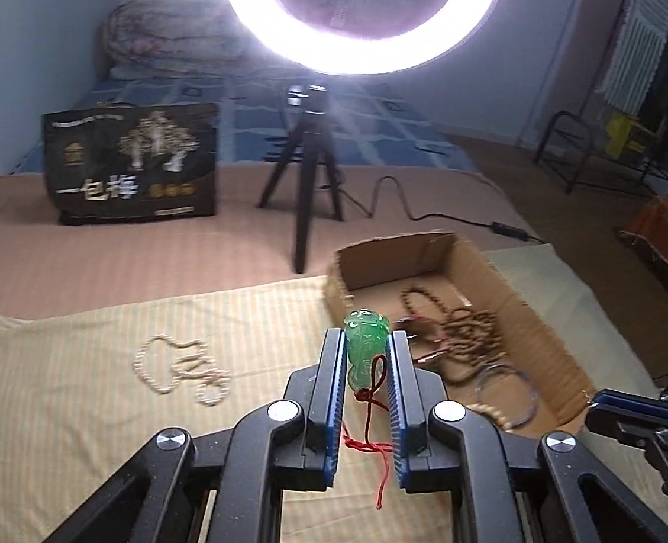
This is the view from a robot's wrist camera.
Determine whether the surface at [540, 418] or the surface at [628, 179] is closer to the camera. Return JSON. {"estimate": "surface at [540, 418]"}
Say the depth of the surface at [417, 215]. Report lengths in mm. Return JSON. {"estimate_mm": 537}
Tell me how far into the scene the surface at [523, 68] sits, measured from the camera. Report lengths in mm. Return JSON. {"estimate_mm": 1611}
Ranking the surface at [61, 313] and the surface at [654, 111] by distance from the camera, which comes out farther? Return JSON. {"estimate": "surface at [654, 111]"}
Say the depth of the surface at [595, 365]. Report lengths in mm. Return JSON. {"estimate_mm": 363}
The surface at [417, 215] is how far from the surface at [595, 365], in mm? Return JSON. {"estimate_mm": 339}
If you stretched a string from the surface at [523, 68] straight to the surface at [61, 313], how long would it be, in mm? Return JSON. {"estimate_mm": 2213}
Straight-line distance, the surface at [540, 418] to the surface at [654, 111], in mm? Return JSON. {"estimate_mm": 2481}
